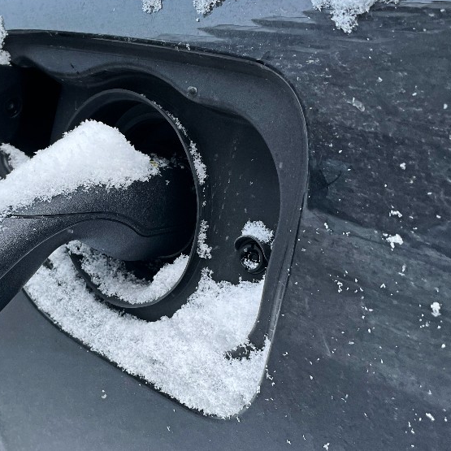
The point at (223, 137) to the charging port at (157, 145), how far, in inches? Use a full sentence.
The direct distance between the point at (223, 137) and the charging port at (157, 145) works out to 2.5 inches.
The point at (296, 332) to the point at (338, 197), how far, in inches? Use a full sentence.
The direct distance between the point at (296, 332) and the point at (338, 197) works out to 2.0 inches.
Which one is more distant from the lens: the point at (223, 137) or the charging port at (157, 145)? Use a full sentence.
In terms of distance to the camera, between the point at (223, 137) and the charging port at (157, 145) the larger belongs to the charging port at (157, 145).
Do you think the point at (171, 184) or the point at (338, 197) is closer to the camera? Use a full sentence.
Comparing the point at (171, 184) with the point at (338, 197), the nearer to the camera is the point at (338, 197).
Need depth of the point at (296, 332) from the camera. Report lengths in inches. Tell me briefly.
The point at (296, 332) sits 12.5 inches from the camera.
